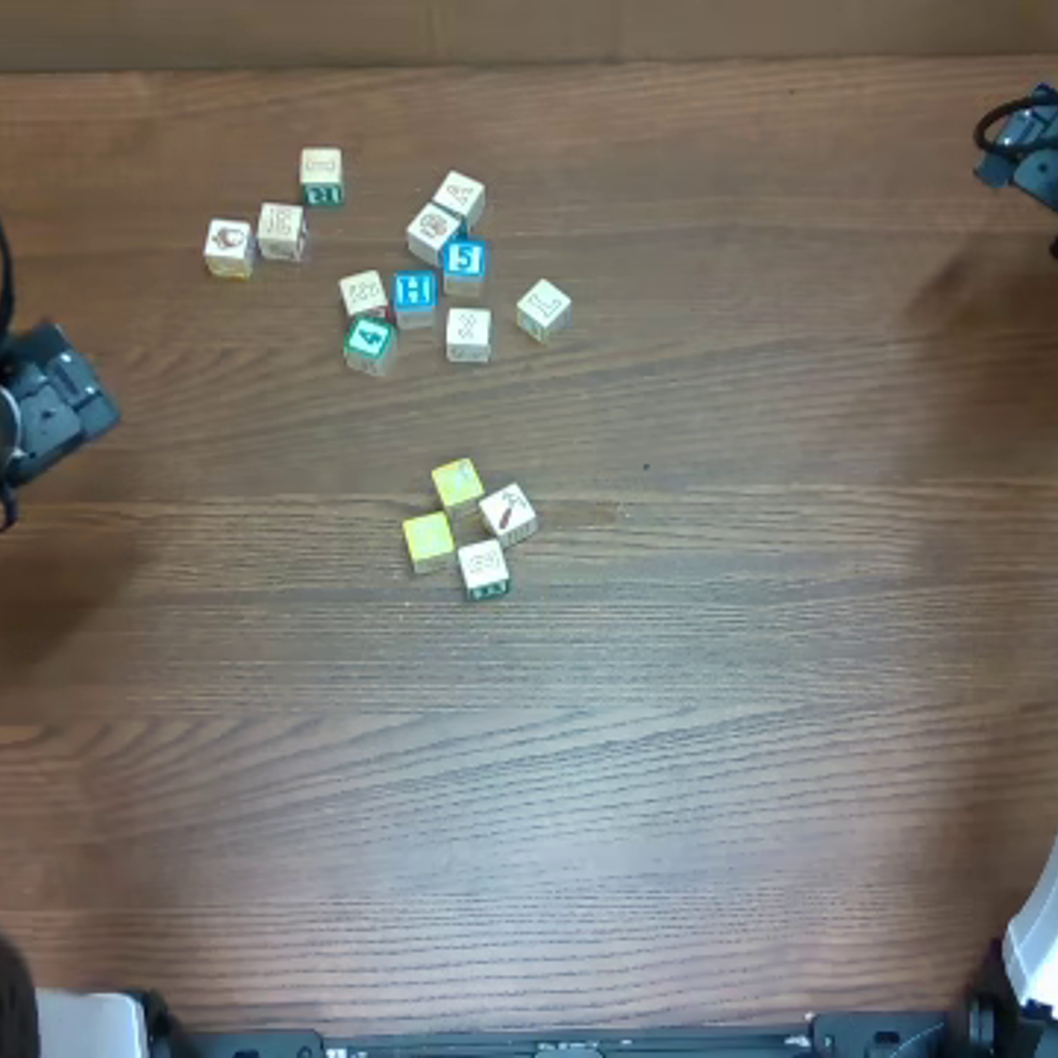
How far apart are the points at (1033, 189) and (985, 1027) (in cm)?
49.3
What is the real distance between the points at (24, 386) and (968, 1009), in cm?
59.7
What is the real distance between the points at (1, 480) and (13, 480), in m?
0.006
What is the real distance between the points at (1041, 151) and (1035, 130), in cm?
2.7
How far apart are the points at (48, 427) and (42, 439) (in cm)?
0.7
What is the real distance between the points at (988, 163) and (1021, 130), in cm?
2.6
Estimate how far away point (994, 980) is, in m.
0.717
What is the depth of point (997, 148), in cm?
85.4
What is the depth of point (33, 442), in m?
0.702
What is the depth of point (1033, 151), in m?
0.828
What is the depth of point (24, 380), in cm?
70.3
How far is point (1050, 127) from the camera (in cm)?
82.6
